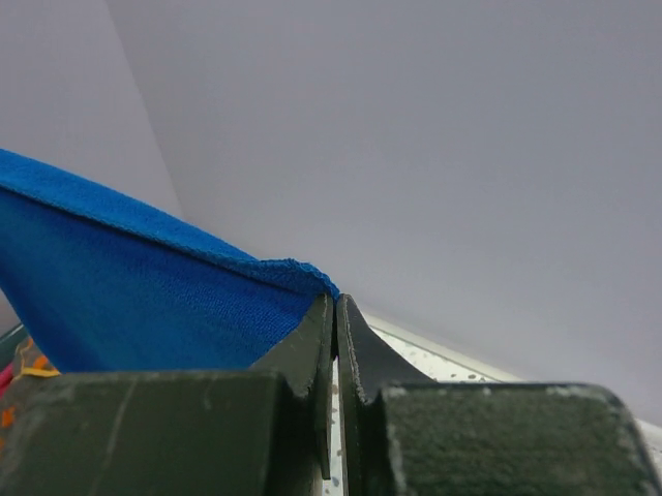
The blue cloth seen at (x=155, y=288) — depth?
about 17.9 centimetres
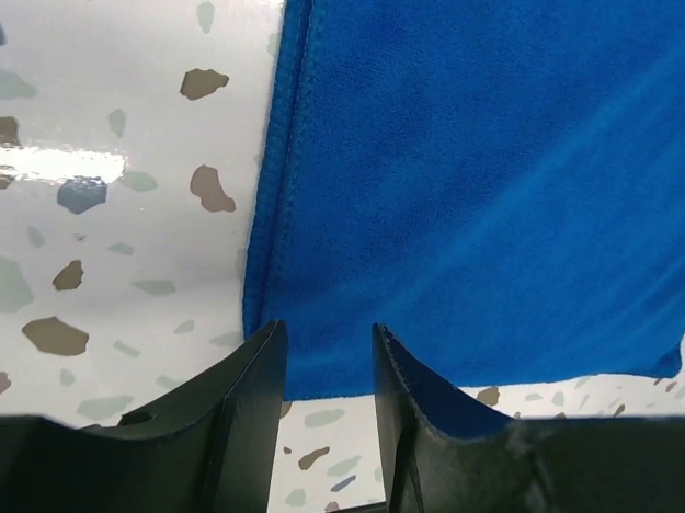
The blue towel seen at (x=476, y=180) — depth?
about 18.2 centimetres
